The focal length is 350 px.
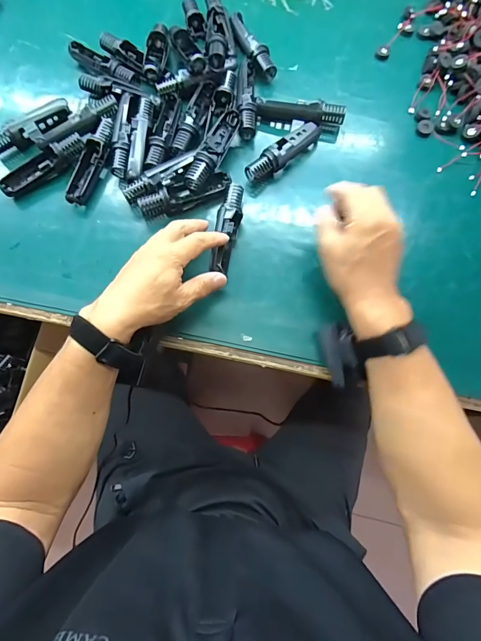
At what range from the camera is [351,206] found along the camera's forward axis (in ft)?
1.157

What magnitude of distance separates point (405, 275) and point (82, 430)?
405 mm

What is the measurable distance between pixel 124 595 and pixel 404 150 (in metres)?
0.576

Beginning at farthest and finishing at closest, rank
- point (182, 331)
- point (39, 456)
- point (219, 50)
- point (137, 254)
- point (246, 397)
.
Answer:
point (246, 397) → point (219, 50) → point (182, 331) → point (137, 254) → point (39, 456)

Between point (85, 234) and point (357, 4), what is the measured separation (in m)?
0.544

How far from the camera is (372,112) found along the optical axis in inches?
19.66

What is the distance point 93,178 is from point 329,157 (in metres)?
0.318

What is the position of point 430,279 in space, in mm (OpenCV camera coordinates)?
(233, -50, 433)

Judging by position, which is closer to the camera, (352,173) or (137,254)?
(137,254)

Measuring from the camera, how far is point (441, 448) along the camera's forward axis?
0.299 meters

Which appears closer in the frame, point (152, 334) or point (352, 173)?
point (152, 334)

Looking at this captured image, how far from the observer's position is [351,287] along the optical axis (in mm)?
344

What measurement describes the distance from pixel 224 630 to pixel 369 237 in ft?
1.090

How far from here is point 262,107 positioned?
0.468 meters

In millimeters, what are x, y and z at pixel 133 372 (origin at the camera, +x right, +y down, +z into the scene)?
(-118, 57, 382)

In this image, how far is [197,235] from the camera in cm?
37.2

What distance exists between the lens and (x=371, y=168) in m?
0.474

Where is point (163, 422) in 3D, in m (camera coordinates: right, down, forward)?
(-0.127, 0.168, 0.576)

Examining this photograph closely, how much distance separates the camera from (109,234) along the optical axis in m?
0.440

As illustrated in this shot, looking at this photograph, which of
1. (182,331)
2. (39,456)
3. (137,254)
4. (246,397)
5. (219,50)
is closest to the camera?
(39,456)

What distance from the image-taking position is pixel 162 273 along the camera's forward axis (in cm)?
34.4

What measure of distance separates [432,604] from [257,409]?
0.914 metres

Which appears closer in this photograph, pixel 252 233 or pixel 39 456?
pixel 39 456
